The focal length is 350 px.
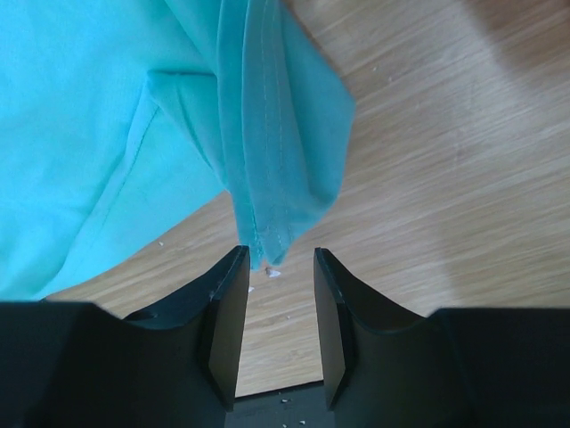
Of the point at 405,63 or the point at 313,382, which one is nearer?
the point at 405,63

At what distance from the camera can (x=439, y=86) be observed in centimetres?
15.8

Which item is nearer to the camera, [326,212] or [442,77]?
[442,77]

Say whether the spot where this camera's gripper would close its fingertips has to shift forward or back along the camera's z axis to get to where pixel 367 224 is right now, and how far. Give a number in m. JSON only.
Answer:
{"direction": "forward", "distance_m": 0.046}

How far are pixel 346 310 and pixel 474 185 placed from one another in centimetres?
12.9

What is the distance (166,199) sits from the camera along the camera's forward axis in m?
0.208

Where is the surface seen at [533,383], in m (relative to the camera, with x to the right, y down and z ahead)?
(0.022, 0.015, 0.030)

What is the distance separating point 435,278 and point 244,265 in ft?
0.419

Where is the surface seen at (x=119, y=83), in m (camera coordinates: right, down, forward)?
(-0.088, -0.069, 0.183)

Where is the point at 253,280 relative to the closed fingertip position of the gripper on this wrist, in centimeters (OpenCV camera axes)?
(-1.9, 2.6, 7.9)

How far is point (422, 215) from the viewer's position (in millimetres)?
187

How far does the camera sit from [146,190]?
0.676 ft

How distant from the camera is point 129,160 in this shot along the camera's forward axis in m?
0.198

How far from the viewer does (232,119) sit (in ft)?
0.540

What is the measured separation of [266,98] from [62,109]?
125mm

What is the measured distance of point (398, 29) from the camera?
0.496ft

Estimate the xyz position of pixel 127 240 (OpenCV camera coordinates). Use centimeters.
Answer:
(-10.4, 1.7, 22.7)

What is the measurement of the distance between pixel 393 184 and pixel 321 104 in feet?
0.184

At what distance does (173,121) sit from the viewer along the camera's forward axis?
0.577ft

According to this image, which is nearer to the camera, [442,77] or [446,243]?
[442,77]

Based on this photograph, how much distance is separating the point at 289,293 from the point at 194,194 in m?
0.088

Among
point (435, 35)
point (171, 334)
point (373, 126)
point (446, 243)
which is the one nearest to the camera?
point (171, 334)

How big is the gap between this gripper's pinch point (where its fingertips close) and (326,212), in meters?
0.057

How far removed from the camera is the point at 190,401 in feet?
0.226

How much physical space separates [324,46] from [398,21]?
0.109ft

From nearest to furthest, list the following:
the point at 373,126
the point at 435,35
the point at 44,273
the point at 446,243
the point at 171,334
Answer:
the point at 171,334 → the point at 435,35 → the point at 373,126 → the point at 446,243 → the point at 44,273

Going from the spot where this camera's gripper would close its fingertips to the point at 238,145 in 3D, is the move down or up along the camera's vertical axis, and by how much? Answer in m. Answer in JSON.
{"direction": "up", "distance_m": 0.051}
